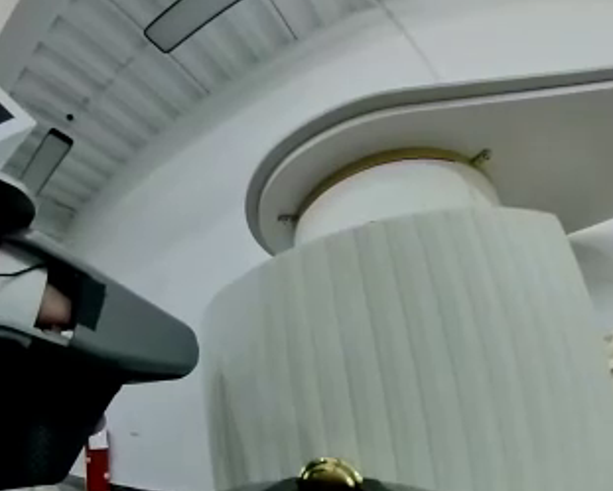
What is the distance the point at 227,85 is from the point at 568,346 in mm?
2472

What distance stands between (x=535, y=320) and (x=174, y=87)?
2.681m

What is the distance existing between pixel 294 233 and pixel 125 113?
247.1 cm

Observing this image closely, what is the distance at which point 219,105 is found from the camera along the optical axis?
6.716 feet

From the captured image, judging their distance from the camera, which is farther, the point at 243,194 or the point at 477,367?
the point at 243,194

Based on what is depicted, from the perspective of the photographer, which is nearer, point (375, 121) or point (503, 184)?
point (375, 121)

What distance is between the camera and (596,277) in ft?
1.950

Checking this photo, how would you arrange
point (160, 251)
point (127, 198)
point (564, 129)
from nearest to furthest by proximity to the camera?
point (564, 129)
point (160, 251)
point (127, 198)

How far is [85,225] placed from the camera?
2676 millimetres

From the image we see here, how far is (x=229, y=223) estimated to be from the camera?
1.399 m

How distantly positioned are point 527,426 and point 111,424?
195.2 centimetres

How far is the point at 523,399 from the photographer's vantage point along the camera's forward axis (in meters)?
0.092

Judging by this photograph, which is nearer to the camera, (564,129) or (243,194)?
(564,129)

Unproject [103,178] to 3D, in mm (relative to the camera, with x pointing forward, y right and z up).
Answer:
(2789, -1983, 756)

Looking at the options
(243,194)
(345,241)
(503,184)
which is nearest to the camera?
(345,241)

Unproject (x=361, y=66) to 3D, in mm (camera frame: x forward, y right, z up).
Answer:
(1476, 255, 914)

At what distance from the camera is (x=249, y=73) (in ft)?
6.762

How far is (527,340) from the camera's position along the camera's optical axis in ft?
0.336

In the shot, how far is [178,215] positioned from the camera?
5.531ft

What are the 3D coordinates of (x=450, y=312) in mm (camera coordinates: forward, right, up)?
(112, 59, -25)

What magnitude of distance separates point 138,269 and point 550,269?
1.947 metres

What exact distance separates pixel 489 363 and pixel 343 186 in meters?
0.358

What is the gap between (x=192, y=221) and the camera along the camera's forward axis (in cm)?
157.8
